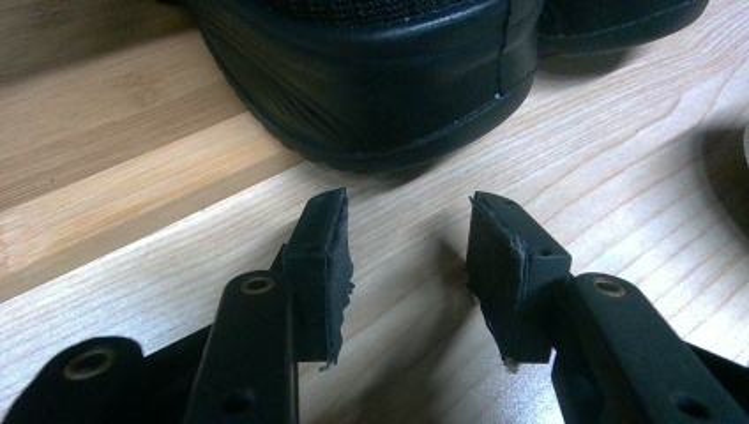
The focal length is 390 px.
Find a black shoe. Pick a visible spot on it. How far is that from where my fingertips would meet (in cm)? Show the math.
Where the fingertips would meet: pixel (407, 237), depth ≈ 11.4 cm
Black shoe: pixel (380, 78), depth ≈ 8.1 cm
Forward = object depth - fingertip depth = 8.1 - 11.4 = -3.3 cm
Right of the fingertips ≈ -0.8 cm
Down from the fingertips ≈ -3.6 cm
Straight-line distance = √(forward² + right² + down²) = √((-3.3)² + (-0.8)² + (-3.6)²) = 4.9 cm
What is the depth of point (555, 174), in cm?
12.7
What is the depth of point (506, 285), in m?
0.075
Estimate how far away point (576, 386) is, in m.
0.063
